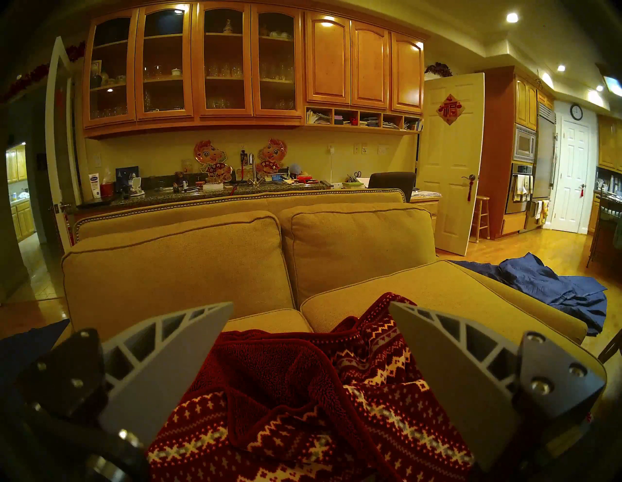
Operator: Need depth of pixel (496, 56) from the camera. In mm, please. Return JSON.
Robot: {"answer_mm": 2187}
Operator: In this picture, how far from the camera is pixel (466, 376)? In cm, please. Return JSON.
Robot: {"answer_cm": 6}
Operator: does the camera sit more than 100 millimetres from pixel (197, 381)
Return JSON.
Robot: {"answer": true}
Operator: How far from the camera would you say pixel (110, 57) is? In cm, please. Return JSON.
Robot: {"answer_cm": 126}
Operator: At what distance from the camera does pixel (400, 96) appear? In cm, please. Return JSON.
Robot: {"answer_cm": 218}
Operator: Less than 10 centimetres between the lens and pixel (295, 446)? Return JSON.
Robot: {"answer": false}
